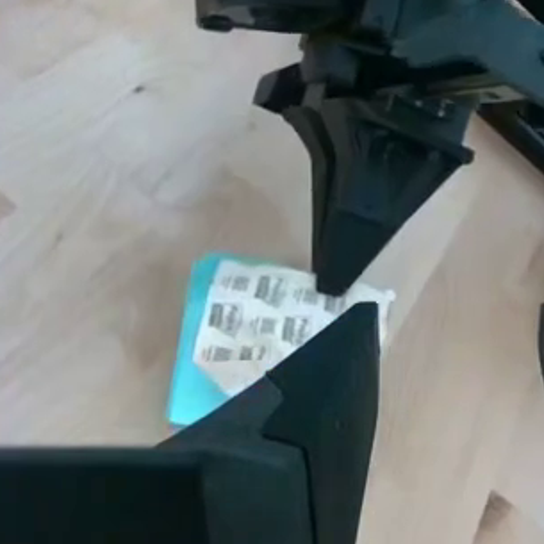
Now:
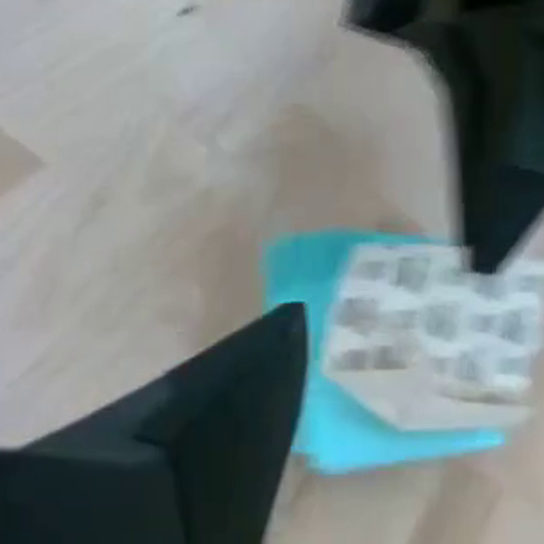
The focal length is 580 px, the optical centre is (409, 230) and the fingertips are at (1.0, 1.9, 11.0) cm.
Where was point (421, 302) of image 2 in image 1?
[280, 314]
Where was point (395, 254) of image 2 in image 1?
[257, 273]
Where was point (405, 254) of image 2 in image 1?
[266, 274]
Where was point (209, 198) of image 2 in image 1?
[149, 237]
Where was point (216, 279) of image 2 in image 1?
[152, 298]
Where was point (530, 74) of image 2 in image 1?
[358, 148]
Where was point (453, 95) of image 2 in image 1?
[312, 160]
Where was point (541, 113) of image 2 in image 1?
[366, 176]
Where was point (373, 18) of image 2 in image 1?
[268, 101]
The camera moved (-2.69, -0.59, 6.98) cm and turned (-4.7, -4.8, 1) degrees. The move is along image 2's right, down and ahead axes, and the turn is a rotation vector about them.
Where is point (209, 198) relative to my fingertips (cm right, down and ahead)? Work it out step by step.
In image 1: (149, 237)
Lens distortion: small
Corrected for the turn = (149, 237) rotated by (4.7, 4.8, -1) degrees = (205, 194)
Shift in x = 205 - 209 = -4 px, too small to triangulate
Depth by eye ≈ 22.5 cm
Right of the camera = (x - centre x) · depth / focal length = (209 - 409) · 22.5 / 580 = -7.8 cm
Down from the camera = (y - centre y) · depth / focal length = (198 - 230) · 22.5 / 580 = -1.2 cm
Offset = (right, down, depth) - fingertips = (-7.8, -1.2, 22.5) - (1.0, 1.9, 11.0) = (-8.8, -3.1, 11.5) cm
Would closing now pinch that exact spot? no
